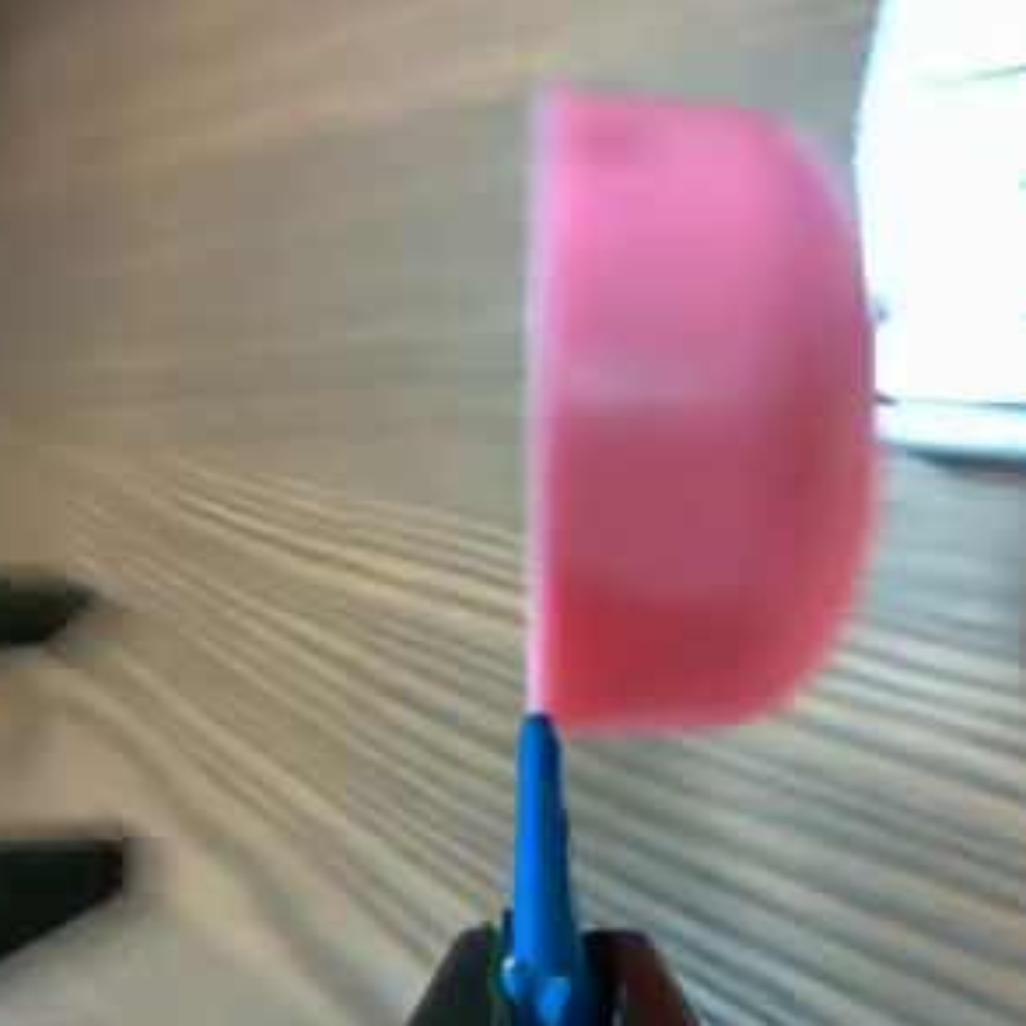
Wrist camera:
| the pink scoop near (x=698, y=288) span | 5.9 cm. |
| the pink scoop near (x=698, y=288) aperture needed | 3.1 cm. |
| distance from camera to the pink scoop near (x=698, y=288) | 9.7 cm. |
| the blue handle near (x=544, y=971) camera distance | 8.0 cm. |
